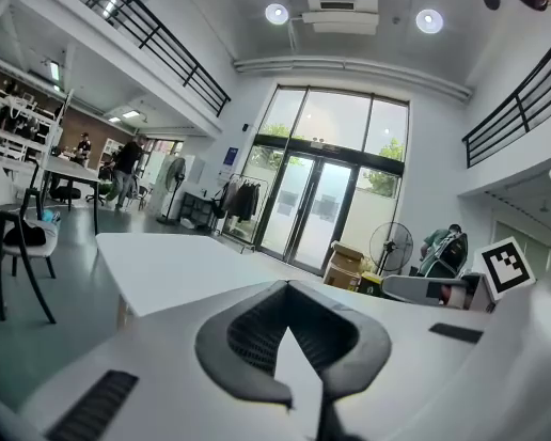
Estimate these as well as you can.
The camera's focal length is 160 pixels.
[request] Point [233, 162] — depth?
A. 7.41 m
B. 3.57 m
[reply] B
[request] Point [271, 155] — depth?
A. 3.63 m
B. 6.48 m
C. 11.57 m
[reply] A
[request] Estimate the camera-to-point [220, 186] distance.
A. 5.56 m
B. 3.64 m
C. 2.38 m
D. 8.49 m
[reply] B
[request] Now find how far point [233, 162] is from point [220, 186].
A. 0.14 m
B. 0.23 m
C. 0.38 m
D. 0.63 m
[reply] D
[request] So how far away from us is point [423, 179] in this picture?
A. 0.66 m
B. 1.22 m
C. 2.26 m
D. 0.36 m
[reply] C
